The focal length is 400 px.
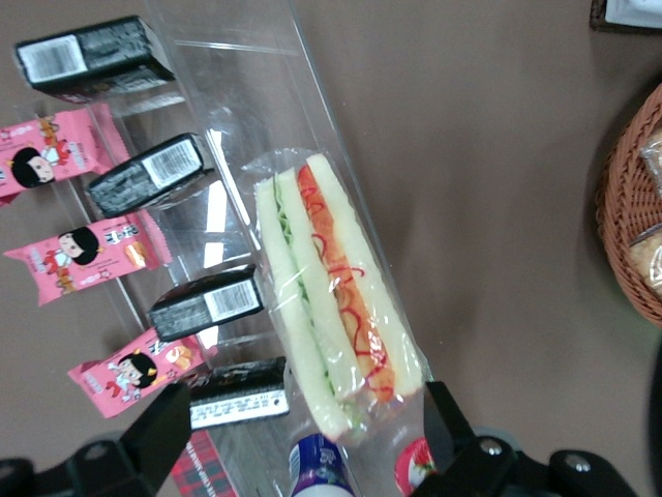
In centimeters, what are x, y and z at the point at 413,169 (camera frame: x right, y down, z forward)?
(7.7, -8.0, 39.8)

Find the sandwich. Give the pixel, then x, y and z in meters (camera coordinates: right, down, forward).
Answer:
(337, 310), at (0.001, 0.027, 0.180)

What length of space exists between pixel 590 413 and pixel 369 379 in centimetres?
43.4

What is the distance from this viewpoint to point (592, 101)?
39.8cm

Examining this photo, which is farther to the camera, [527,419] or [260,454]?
[527,419]

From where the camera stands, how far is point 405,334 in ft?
0.57

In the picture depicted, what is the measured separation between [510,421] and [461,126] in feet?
1.10

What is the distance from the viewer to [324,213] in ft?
0.69

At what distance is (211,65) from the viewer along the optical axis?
36.8 centimetres

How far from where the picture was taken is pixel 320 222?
8.22 inches

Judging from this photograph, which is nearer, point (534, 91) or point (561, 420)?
point (534, 91)

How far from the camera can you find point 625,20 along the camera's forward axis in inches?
14.10

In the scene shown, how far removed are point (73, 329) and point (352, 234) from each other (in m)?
0.35

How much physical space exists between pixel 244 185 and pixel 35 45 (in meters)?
0.14

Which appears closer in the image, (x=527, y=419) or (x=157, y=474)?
(x=157, y=474)

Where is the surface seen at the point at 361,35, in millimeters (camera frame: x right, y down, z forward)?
(24, -201, 373)

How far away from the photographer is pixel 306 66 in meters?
0.38

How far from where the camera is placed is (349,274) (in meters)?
0.19
